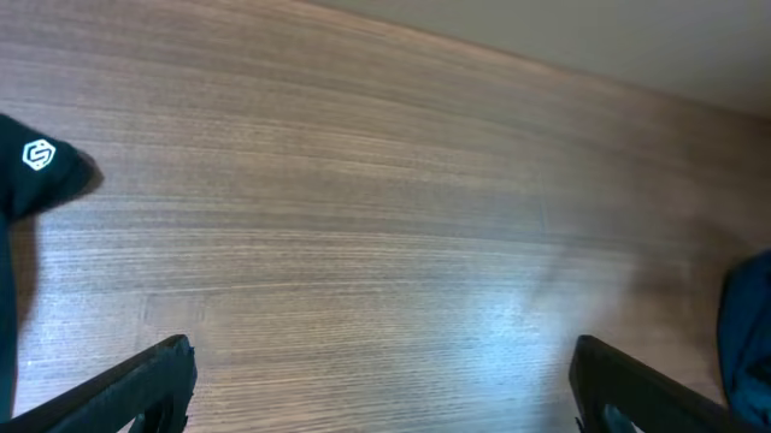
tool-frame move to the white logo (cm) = left by 22; up by 0; forward by 17
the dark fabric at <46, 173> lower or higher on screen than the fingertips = higher
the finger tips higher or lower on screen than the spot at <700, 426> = higher
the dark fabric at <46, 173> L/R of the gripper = left
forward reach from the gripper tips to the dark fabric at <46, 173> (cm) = 17
